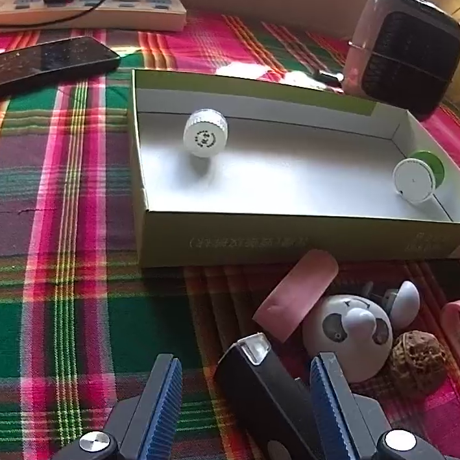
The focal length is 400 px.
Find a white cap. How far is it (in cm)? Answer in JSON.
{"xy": [206, 127], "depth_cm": 23.3}
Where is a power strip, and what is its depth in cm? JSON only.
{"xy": [120, 13], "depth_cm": 37.0}
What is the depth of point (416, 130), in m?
0.31
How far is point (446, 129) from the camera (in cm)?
43.7
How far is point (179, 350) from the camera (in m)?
0.16
